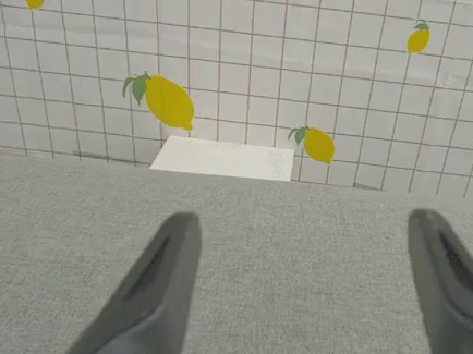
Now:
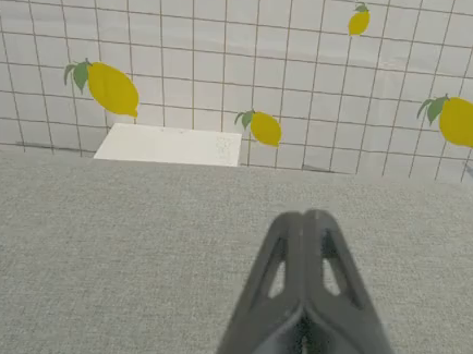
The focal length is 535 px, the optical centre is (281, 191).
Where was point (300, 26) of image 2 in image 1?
[358, 43]
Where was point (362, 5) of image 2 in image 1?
[422, 23]
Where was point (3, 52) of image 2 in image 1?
[65, 64]
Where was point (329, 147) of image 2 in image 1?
[382, 166]
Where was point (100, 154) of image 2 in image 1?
[156, 166]
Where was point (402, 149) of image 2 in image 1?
[458, 170]
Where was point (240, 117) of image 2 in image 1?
[293, 132]
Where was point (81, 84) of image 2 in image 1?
[139, 96]
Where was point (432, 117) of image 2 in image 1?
out of view
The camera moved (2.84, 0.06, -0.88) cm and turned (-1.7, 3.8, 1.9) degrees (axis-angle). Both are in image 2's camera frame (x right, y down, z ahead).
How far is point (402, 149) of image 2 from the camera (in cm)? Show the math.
Same point in image 1: (458, 170)
Lens distortion: small
Corrected for the turn = (458, 170) rotated by (1.7, -3.8, -1.9) degrees = (419, 149)
Parallax in x = 419 - 402 = 17 px
Pixels from centre = 419 - 281 = 138 px
Depth = (focal length * move right - pixels from centre * move ahead) / parallax = (535 * 2.84 - 138 * (-0.88)) / 17 = (1519.4 - (-121.44)) / 17 = 1640.84 / 17 = 96.5 cm
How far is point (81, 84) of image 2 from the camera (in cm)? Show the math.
Same point in image 1: (139, 96)
Lens distortion: small
Corrected for the turn = (139, 96) rotated by (1.7, -3.8, -1.9) degrees = (96, 83)
Parallax in x = 96 - 81 = 15 px
Pixels from centre = 96 - 281 = -185 px
Depth = (focal length * move right - pixels from centre * move ahead) / parallax = (535 * 2.84 - (-185) * (-0.88)) / 15 = (1519.4 - 162.8) / 15 = 1356.6 / 15 = 90.4 cm
